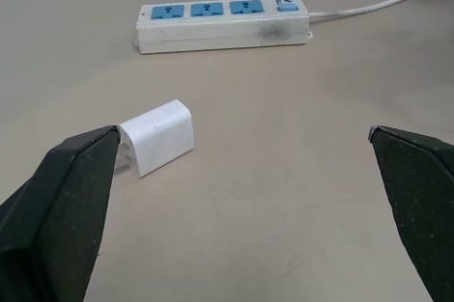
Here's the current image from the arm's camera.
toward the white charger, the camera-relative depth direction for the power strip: closer
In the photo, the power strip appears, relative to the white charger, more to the right.
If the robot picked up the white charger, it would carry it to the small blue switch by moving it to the right in the frame.
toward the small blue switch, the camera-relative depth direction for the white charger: farther
